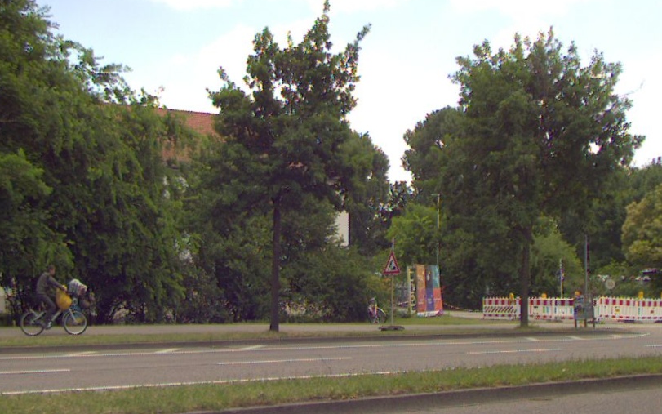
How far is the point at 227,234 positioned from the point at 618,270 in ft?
113

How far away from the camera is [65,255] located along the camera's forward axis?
23.2m

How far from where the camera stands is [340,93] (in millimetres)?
21863

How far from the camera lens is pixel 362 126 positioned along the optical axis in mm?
24072

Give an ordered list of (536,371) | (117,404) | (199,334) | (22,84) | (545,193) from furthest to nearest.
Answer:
(545,193) → (22,84) → (199,334) → (536,371) → (117,404)

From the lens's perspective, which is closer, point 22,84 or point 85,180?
point 22,84

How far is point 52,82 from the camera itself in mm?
27786

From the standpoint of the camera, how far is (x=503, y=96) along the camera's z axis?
1016 inches

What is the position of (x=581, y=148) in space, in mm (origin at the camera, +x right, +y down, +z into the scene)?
(8044, -1793, 27107)

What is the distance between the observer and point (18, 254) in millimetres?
23628

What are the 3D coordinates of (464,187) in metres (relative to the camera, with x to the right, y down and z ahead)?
(4.60, -0.64, 28.87)

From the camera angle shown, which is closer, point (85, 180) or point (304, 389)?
point (304, 389)

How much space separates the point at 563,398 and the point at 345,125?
1426cm

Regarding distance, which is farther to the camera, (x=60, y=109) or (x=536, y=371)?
(x=60, y=109)

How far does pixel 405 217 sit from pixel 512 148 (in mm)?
37767

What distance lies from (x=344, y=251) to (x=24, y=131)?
15.6 metres

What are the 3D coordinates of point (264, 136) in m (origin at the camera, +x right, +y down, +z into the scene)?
(-1.97, -1.96, 23.65)

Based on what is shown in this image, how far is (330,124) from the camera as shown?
73.7 ft

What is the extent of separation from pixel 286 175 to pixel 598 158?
11.2m

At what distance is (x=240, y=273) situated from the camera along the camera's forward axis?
31169 millimetres

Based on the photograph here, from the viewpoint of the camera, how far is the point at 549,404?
8.78 meters

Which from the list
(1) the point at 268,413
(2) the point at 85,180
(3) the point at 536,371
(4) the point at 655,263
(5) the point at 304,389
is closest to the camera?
(1) the point at 268,413

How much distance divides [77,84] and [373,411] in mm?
21509
